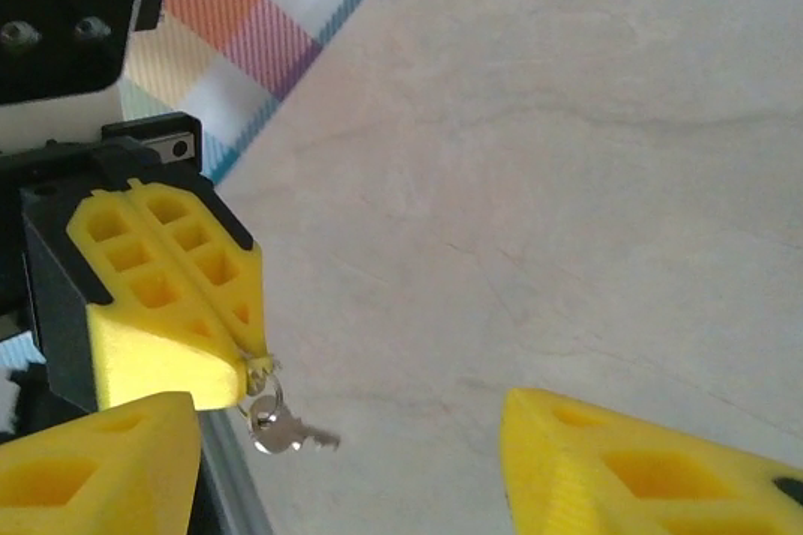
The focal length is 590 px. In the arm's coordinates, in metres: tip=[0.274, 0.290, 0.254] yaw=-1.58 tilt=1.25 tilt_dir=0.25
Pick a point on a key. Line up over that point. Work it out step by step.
Key: at (282, 429)
Going straight down, the gripper lands: below the image
Offset right in the image ≈ -0.044 m
Offset up in the image ≈ 0.016 m
Image right, in the arm's axes = (cos(yaw), sin(yaw)) = (cos(-1.58), sin(-1.58)) = (-0.009, -1.000)
Image up, in the arm's axes = (-sin(yaw), cos(yaw)) = (1.000, -0.009)
Move = offset right × image right + offset up × image up = -0.044 × (-0.009, -1.000) + 0.016 × (1.000, -0.009) = (0.016, 0.044) m
New position = tip + move = (0.274, 0.290) + (0.016, 0.044) = (0.290, 0.334) m
Distance to move = √(0.016² + 0.044²) = 0.047 m
Lined up already (within 0.02 m)? 0.047 ≥ 0.02, so no
